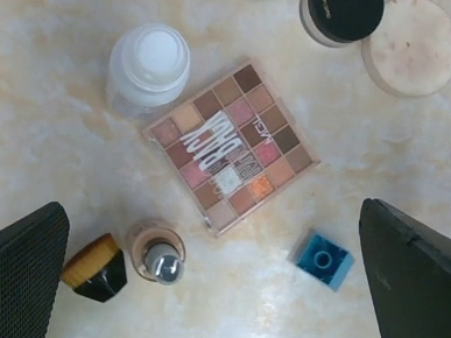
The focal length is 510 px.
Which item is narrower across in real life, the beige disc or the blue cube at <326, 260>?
blue cube
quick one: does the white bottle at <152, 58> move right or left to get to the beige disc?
right
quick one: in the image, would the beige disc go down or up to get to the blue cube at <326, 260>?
down
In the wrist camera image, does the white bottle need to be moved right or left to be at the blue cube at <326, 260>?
right
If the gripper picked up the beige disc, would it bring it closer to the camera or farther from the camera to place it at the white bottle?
closer
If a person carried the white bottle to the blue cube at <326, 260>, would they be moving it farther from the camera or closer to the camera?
farther
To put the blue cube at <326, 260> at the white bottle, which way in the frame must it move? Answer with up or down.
up
